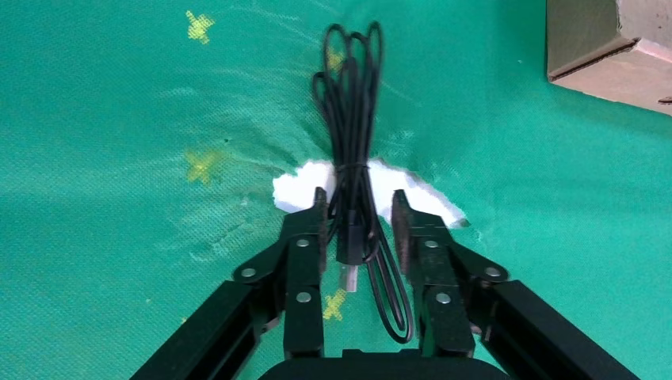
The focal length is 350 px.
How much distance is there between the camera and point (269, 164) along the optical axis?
16.2 centimetres

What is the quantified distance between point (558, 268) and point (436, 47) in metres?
0.148

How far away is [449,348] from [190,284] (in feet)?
0.392

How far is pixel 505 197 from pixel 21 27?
0.796 ft

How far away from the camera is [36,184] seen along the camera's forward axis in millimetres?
137

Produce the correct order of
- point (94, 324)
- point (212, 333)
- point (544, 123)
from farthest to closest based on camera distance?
point (544, 123), point (94, 324), point (212, 333)

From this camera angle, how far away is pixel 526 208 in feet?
0.658

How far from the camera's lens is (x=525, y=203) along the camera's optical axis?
20.0 cm

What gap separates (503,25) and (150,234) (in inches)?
8.84

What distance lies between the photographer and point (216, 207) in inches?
6.08

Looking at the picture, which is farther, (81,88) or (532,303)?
(81,88)

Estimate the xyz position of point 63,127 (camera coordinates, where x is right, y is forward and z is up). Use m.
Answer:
(-0.113, 0.141, 0.028)

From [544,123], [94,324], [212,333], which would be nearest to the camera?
[212,333]

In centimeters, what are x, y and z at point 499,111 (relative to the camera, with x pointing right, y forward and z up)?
(9.4, 19.9, 4.8)

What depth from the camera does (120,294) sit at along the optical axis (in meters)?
0.143

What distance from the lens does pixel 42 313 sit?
5.30 inches

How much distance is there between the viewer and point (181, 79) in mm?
156

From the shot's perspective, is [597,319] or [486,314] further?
[597,319]

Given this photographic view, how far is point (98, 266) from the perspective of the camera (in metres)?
0.141

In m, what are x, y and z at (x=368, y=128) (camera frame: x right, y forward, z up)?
(0.014, 0.165, 0.031)

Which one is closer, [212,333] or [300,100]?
[212,333]

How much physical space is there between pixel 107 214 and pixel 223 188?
1.91 inches

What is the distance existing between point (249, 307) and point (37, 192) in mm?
114
